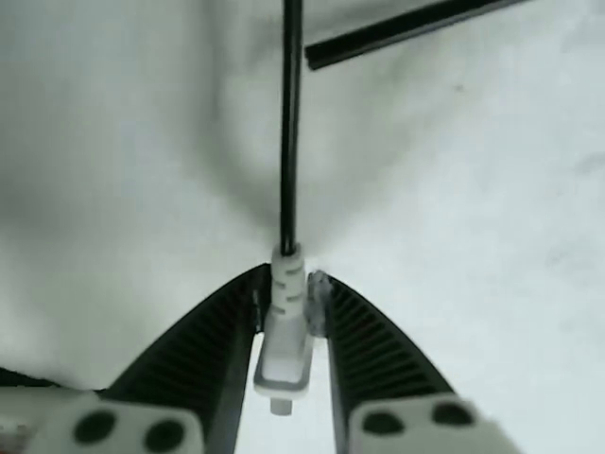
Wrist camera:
Prompt: Depth check: is the spot at pixel <152, 433> in front of the white table located at <113, 142> from the camera's point of view?
Response: yep

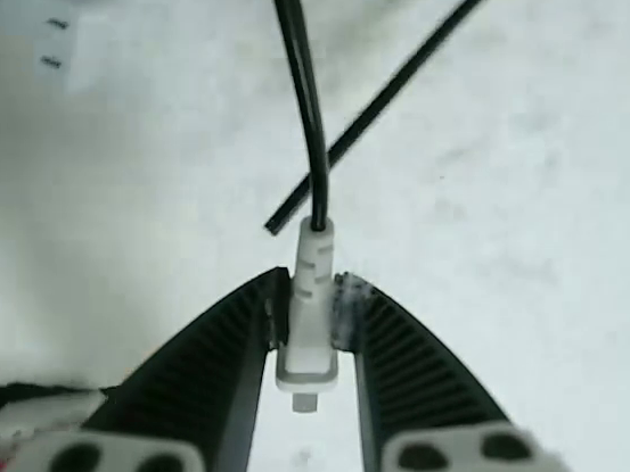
Prompt: Depth check: is the spot at pixel <81, 122> in front of the spot at pixel <315, 333> from the camera's point of view?
Response: nope

